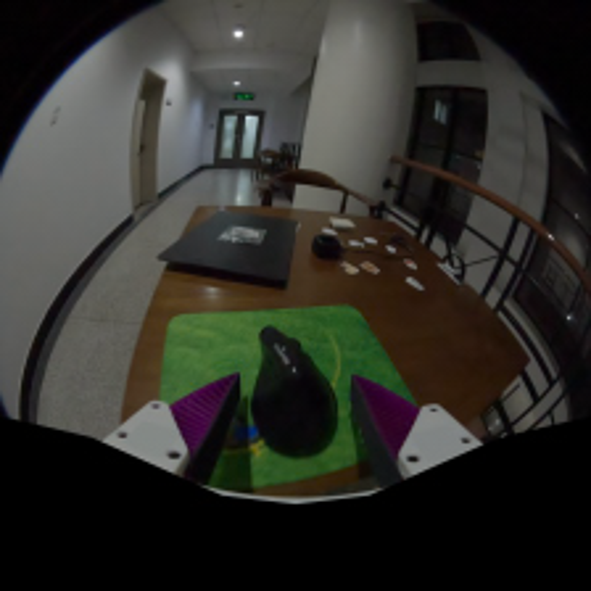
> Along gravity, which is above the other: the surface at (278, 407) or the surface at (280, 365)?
surface at (280, 365)
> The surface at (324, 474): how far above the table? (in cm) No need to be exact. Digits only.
0
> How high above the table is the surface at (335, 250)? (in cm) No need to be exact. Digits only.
2
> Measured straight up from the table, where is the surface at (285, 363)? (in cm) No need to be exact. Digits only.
7
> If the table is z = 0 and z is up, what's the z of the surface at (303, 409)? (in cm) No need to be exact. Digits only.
5
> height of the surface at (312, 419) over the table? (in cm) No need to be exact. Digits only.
4
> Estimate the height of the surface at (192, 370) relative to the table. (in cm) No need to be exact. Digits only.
0
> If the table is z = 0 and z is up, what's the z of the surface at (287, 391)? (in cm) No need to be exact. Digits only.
6
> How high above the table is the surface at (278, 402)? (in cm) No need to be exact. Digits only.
5
